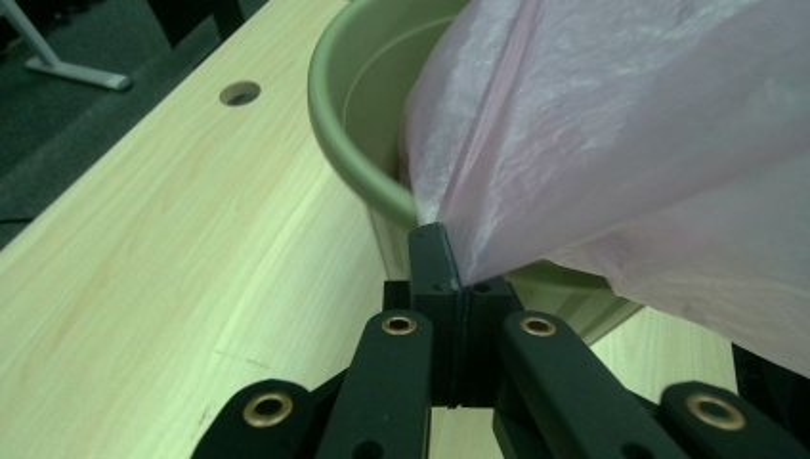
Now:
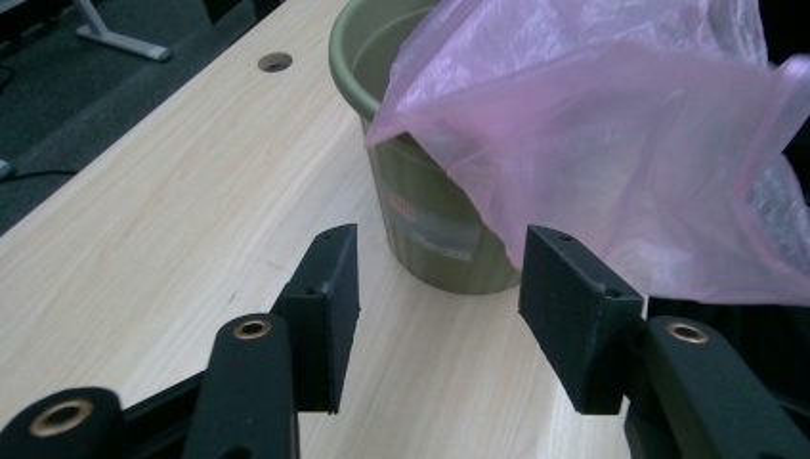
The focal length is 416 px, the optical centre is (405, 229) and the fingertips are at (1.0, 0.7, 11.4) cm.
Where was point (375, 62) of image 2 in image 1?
[372, 91]
